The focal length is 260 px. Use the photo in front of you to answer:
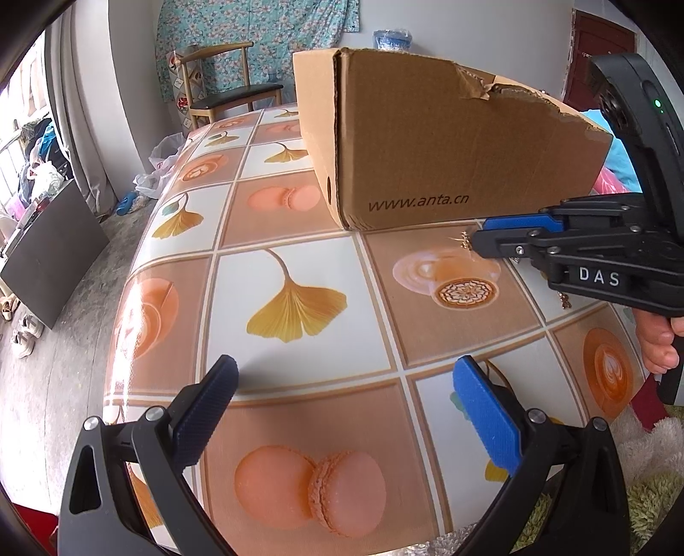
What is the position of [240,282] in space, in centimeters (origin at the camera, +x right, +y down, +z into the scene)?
(-5.8, -0.3, 14.0)

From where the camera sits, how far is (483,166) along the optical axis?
0.134 meters

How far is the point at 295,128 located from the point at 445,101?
0.269 m

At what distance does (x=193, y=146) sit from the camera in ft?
1.036

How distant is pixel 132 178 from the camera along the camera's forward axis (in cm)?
101.1

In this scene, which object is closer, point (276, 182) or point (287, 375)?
point (287, 375)

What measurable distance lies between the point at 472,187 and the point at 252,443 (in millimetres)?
186

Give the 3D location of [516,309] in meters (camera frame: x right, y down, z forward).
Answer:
(0.102, 0.012, 0.129)

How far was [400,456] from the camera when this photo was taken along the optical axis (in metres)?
0.086

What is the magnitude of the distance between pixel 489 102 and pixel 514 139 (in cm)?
3.6

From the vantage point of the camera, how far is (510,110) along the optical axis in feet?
0.333

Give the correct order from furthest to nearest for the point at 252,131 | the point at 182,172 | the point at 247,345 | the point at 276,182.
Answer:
the point at 252,131
the point at 182,172
the point at 276,182
the point at 247,345

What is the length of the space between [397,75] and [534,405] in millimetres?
167

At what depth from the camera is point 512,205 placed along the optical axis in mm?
168

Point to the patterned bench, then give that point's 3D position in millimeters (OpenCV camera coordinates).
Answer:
[299,257], at (-25, -18, 152)

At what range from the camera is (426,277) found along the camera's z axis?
143mm

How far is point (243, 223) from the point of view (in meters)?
0.173

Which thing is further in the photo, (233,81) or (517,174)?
(233,81)
